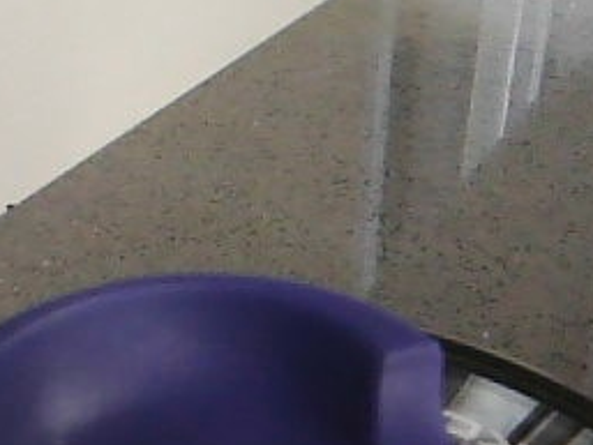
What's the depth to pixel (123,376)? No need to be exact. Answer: 12 cm
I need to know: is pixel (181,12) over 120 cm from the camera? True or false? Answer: false
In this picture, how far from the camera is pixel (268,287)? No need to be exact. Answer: 13 cm
